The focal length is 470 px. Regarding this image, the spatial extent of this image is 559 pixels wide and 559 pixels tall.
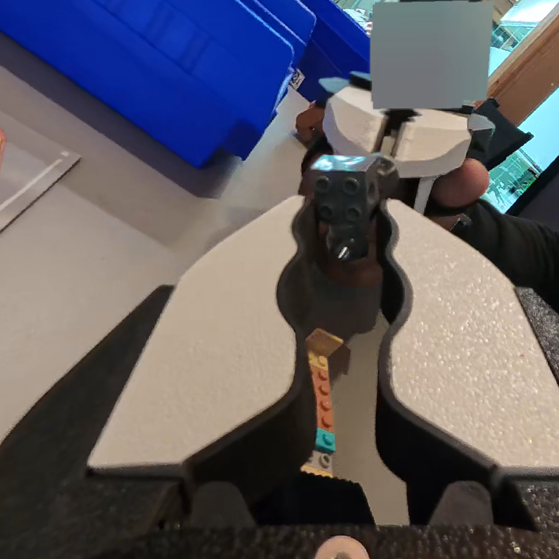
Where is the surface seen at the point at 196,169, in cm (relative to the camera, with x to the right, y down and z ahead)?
(-5.1, -7.4, 31.5)

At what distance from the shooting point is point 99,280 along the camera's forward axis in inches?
8.13

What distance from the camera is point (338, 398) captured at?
0.247 meters

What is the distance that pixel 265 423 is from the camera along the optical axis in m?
0.070

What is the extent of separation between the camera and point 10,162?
218 millimetres

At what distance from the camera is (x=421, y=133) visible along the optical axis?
6.54 inches

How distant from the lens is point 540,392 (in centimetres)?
6.9

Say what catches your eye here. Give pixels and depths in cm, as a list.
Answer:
- dark grey studded plastic brick (344,201): 12.4 cm

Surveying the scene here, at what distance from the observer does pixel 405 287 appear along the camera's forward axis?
0.297 ft

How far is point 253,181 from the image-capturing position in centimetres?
35.3

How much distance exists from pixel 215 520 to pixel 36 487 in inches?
0.93

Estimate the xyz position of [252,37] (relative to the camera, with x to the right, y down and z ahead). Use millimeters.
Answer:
(-12, -133, 252)
